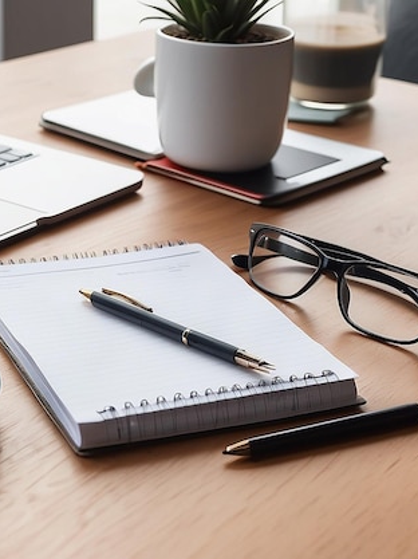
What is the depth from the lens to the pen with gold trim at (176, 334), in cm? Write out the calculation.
Edges: (85, 289), (267, 372)
True span across the view ≈ 14.1 cm
Span in the image = sqrt((267 - 85)^2 + (372 - 289)^2) = 200 px
Focal length ≈ 1030 px
Depth = focal length * true span / span in the image = 1030 * 14.1 / 200 = 72.6 cm
